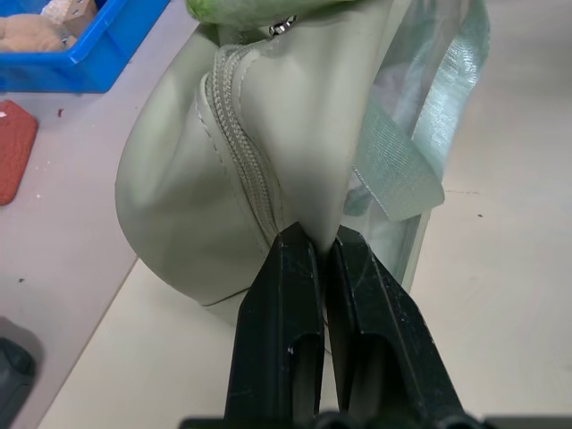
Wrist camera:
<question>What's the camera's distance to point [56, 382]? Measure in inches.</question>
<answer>Looks like 9.5 inches.</answer>
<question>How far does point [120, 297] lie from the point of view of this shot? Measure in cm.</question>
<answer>Maybe 26.1 centimeters.</answer>
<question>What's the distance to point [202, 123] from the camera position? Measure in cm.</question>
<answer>Point [202, 123] sits about 10.0 centimeters away.</answer>
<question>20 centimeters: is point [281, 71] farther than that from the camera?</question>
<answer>No</answer>
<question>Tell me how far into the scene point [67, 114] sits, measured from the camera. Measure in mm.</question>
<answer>Maybe 400 millimeters.</answer>
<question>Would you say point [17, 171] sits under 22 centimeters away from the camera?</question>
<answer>No</answer>
